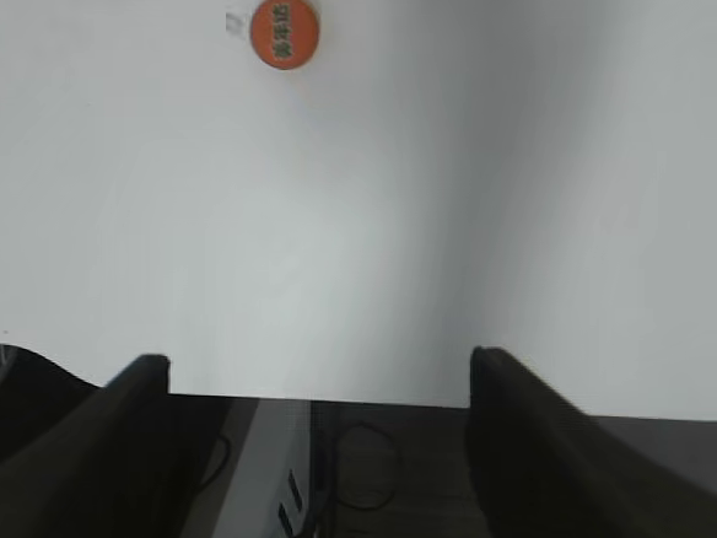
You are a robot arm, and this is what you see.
[request] Which way, and how far, should the hand shift sideways to be centered on the orange cap (metres)? Number only. Positive means right.
[reply] -0.012
[request] Distance the end effector must still advance to draw level with the orange cap (metres)? Number only.
[reply] 0.171
[request] Up or down relative to the camera picture to get the arm pointing at the orange cap?
[reply] up
